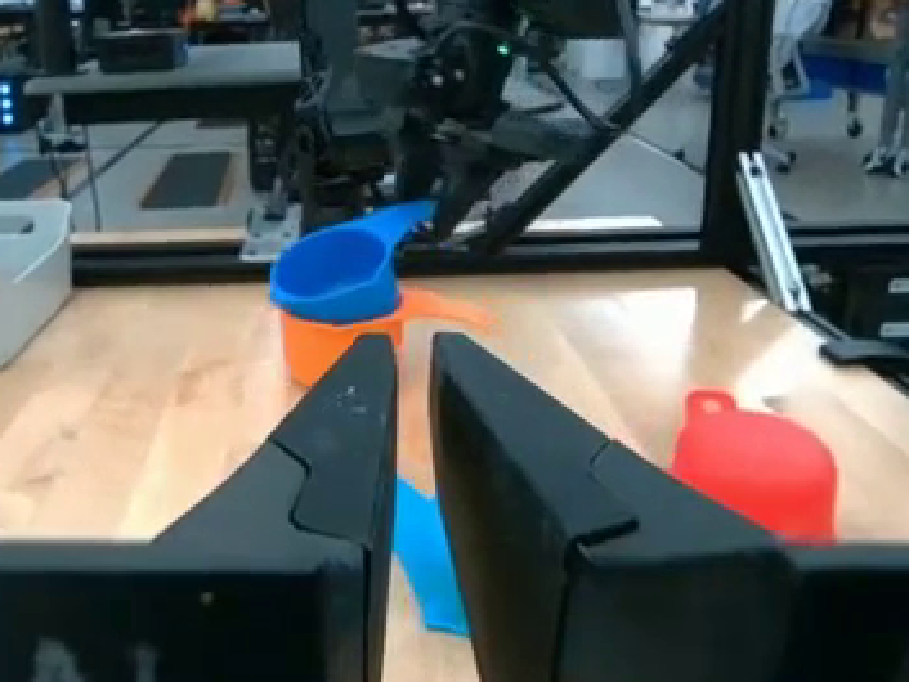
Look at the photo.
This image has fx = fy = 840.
Q1. To tow the red cup at <753, 459> farther from the orange cup at <318, 343>, which way should the robot drag it, left or right?
A1. right

Q2. Suppose the image is mirrored top-to-bottom; is the blue measuring cup at <336, 286> then positioned higher in it than the red cup at <753, 459>?
A2. no

Q3. Suppose you tipped the photo onto its side so its top edge faced right. Which of the orange cup at <318, 343> or the red cup at <753, 459> would sit nearer the left edge?
A3. the red cup

Q4. Assuming the lens faces north, is the orange cup at <318, 343> east or west of the red cup at <753, 459>?
A4. west

